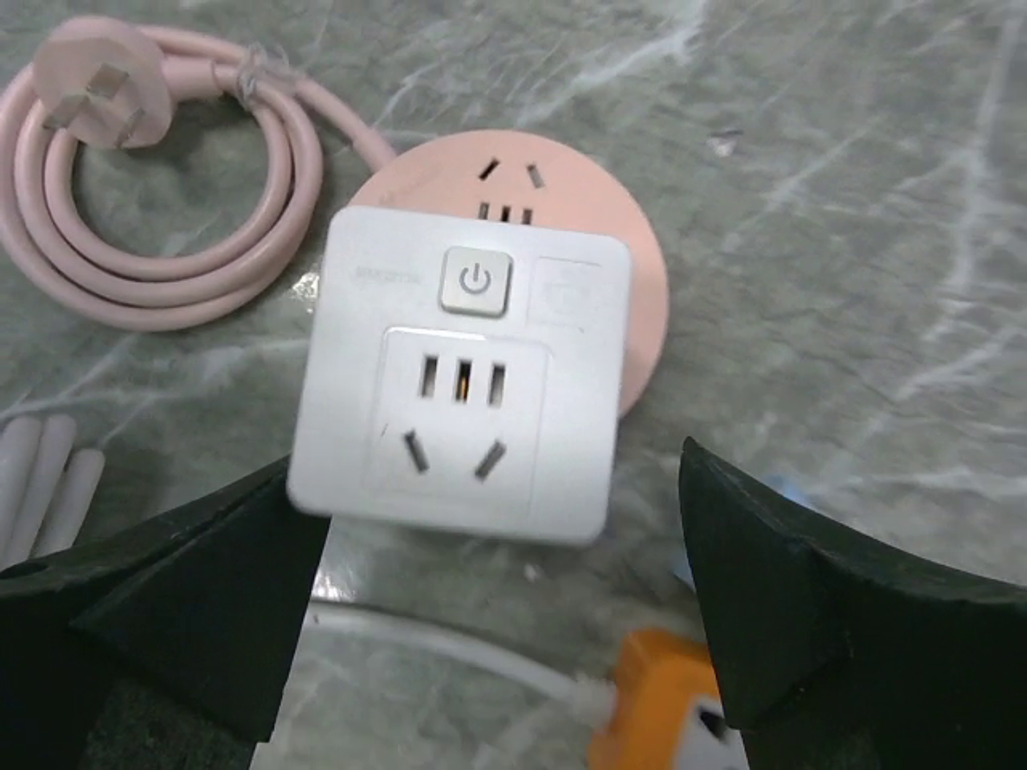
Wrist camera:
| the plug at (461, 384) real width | 6 cm |
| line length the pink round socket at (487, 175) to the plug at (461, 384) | 9 cm |
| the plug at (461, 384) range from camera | 12 cm |
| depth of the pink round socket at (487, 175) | 19 cm |
